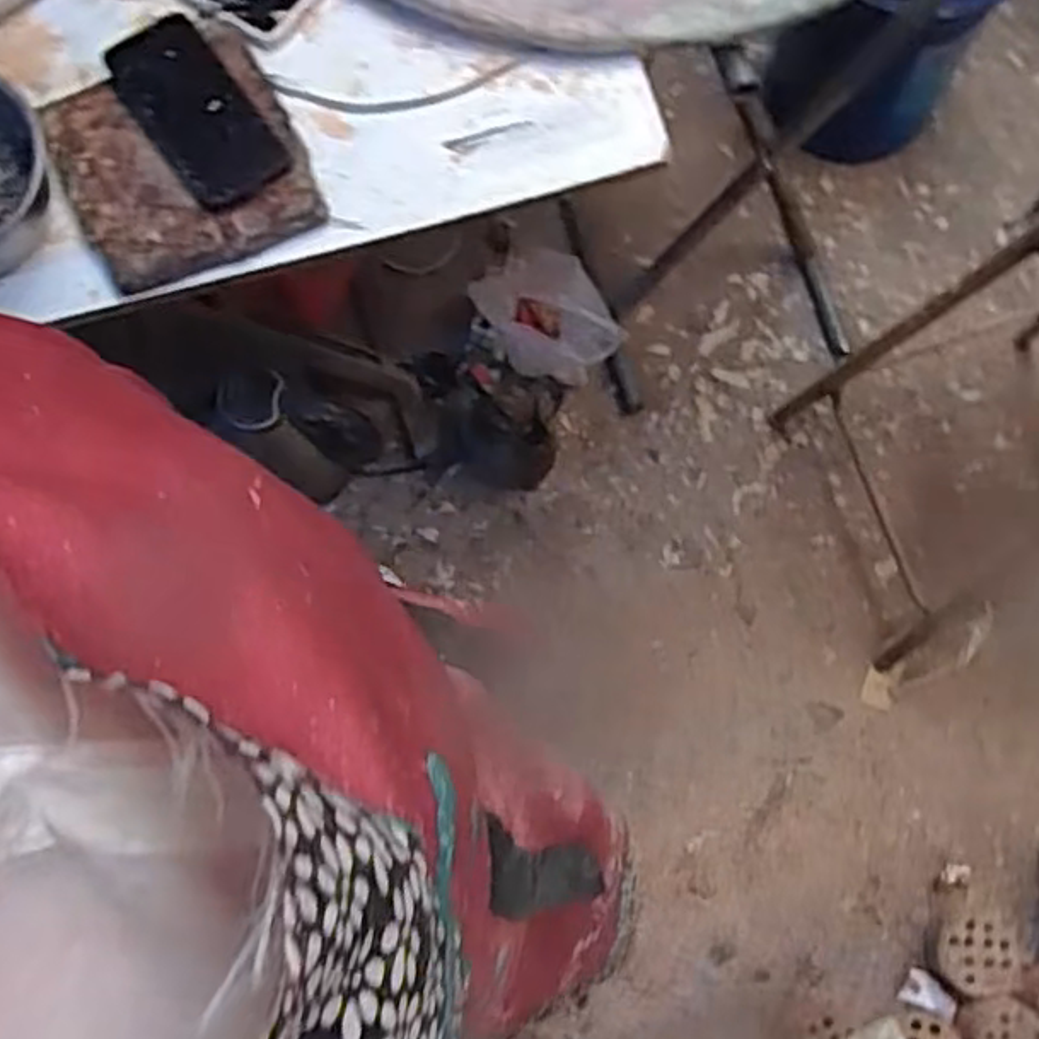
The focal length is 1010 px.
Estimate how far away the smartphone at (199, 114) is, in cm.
77.8
